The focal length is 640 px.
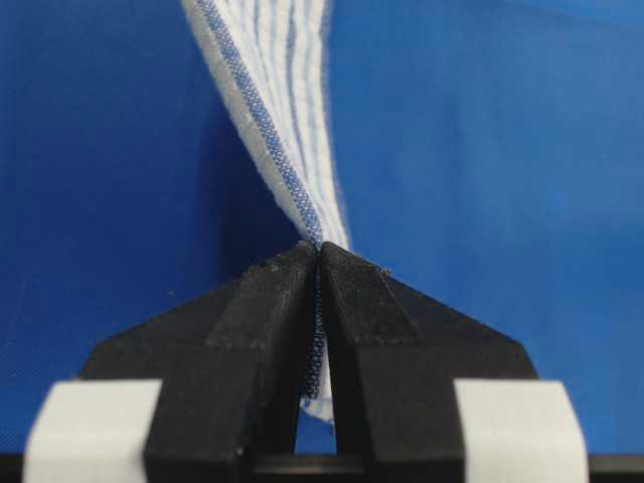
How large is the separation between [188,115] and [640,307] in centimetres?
25.1

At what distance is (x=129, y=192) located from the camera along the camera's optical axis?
287 mm

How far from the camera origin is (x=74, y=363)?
0.263 m

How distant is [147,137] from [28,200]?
59mm

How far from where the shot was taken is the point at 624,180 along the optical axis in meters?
0.354

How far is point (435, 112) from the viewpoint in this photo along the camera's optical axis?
1.113ft

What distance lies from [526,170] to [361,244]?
10.3 centimetres

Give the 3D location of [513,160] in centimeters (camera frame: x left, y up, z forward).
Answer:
(-10.8, 4.1, 34.1)

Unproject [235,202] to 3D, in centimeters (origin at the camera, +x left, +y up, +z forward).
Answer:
(3.5, 1.6, 29.6)

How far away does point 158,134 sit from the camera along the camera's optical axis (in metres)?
0.297

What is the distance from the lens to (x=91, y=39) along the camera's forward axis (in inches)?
11.94

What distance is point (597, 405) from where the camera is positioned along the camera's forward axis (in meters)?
0.313

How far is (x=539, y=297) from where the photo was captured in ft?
1.053

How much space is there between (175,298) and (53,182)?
75 mm

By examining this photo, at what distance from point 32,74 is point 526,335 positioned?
0.265 meters

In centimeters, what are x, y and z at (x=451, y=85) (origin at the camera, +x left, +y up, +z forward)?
(-7.6, 8.2, 34.6)

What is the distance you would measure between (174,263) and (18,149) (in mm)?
85

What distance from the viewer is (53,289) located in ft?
0.884
